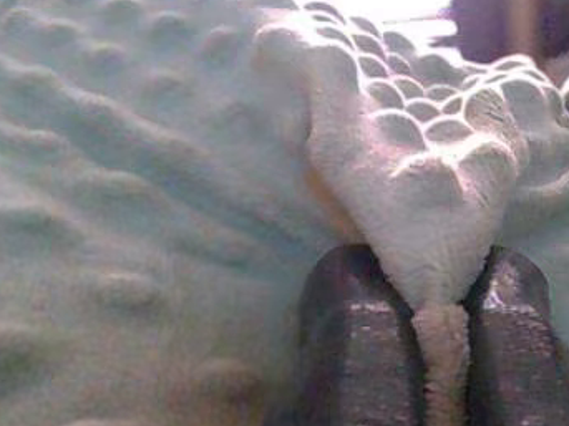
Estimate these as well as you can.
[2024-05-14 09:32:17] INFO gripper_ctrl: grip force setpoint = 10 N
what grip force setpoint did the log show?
The log shows a grip force setpoint of 10 N.

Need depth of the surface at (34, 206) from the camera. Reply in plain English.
The depth of the surface at (34, 206) is 0.104 metres.

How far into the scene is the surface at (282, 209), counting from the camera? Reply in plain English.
The surface at (282, 209) lies at roughly 0.112 metres from the camera.

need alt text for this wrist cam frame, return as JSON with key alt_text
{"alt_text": "Two dark gripper fingers pinching a fold of pale, bumpy-textured fabric"}

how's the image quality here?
Soft and grainy, overexposed at the top

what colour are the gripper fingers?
Dark grey to black

